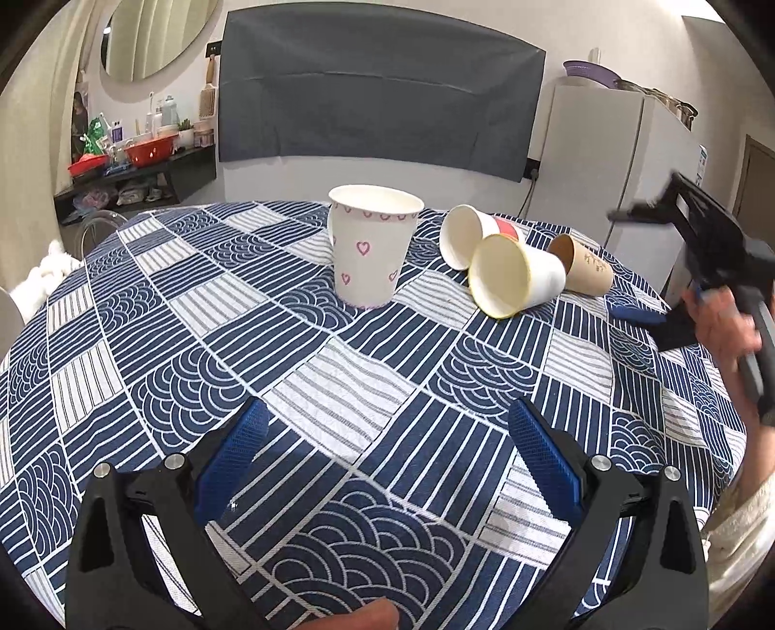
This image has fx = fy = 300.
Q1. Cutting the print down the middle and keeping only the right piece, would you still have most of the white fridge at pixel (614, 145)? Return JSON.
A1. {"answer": "yes"}

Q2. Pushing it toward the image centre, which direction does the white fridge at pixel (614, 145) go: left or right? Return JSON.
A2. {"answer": "left"}

